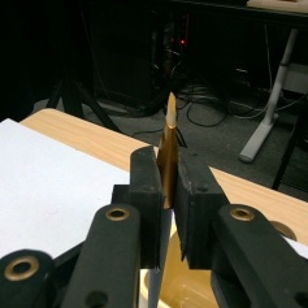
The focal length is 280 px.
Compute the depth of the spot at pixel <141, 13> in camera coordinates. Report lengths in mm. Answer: 1396 mm.
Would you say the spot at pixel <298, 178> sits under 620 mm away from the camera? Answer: No.
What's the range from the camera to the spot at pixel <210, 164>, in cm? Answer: 144.3 cm.
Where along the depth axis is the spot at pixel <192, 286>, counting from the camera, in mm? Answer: 315 mm.
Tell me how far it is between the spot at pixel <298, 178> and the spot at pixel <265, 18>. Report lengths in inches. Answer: 31.5 in.
